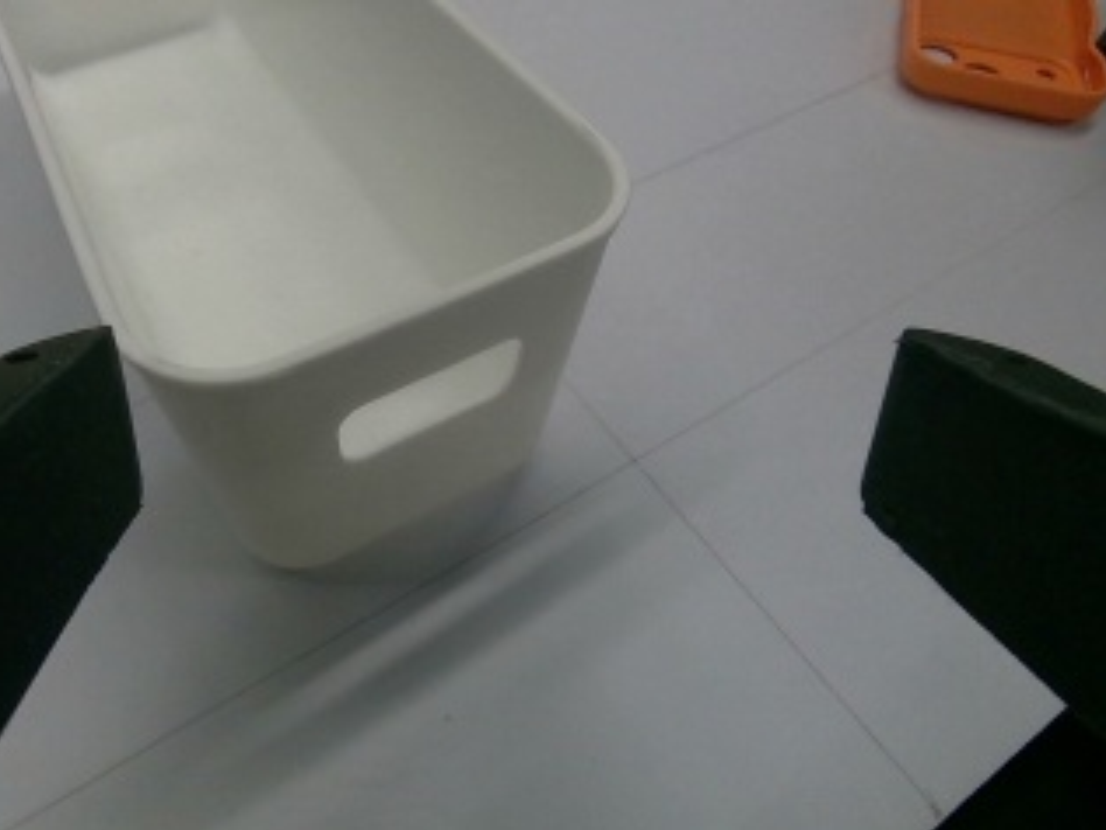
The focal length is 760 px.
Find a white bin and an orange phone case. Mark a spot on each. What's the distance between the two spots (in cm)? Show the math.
White bin: pixel (341, 197), depth: about 27.0 cm
Orange phone case: pixel (995, 54), depth: about 32.7 cm
Difference across the image: about 28.7 cm
Depth difference = 32.7 - 27.0 = 5.7 cm
Total distance = sqrt(difference across the image^2 + depth difference^2) = sqrt(28.7^2 + 5.7^2) = 29.3 cm
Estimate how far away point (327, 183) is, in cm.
27.5
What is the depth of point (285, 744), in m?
0.173
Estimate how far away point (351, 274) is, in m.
0.251
